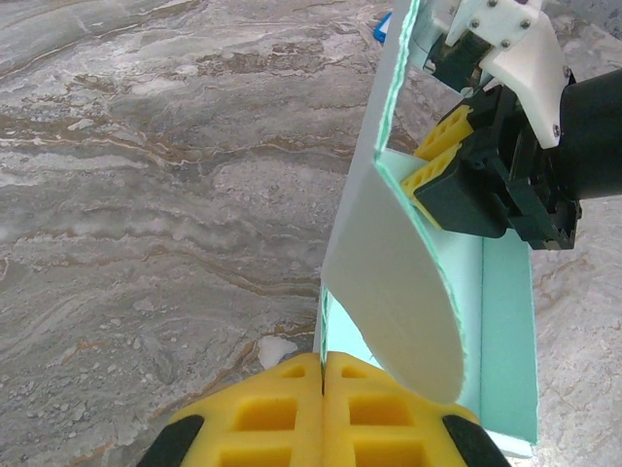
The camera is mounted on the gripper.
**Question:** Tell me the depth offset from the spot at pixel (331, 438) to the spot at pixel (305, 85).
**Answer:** approx. 269 mm

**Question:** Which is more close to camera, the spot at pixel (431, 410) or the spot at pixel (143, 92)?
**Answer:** the spot at pixel (431, 410)

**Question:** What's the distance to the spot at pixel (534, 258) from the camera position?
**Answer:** approx. 278 mm

